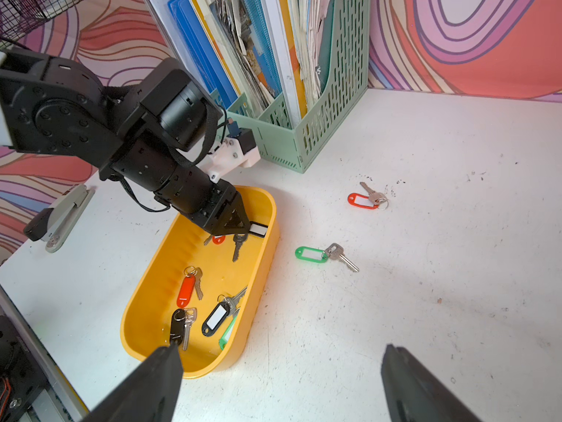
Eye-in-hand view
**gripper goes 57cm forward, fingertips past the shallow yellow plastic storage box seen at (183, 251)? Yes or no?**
Yes.

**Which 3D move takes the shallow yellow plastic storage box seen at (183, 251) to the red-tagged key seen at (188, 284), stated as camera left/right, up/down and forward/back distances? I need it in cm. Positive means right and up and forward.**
(+1.4, -4.8, -1.5)

